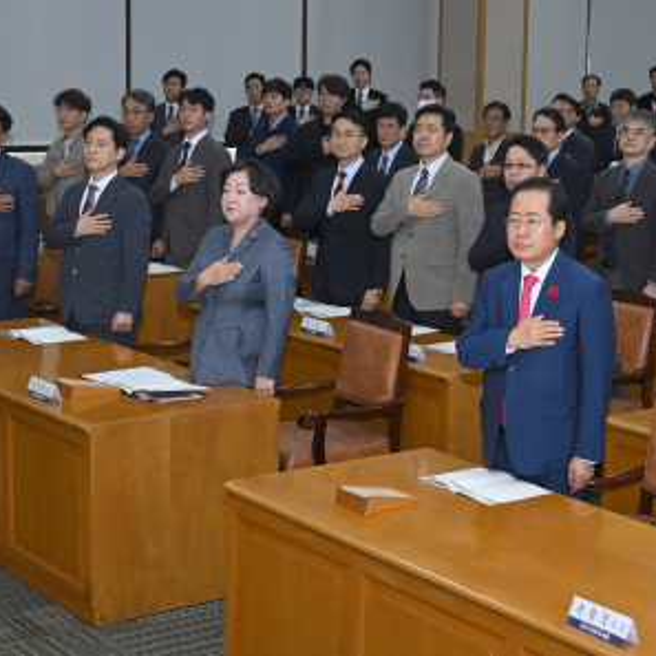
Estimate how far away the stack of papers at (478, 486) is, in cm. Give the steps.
Edge pixels: (431, 475), (540, 496)
Physical size ≈ 29.4 cm
Apparent size = √((540 - 431)² + (496 - 475)²) = 111 px
Focal length ≈ 1290 px
Distance = focal length × physical size / apparent size = 1290 × 29.4 / 111 = 341.7 cm
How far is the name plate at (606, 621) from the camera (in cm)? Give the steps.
Edge pixels: (568, 612), (639, 642)
Physical size ≈ 14.5 cm
Apparent size = √((639 - 568)² + (642 - 612)²) = 77 px
Distance = focal length × physical size / apparent size = 1290 × 14.5 / 77 = 242.9 cm
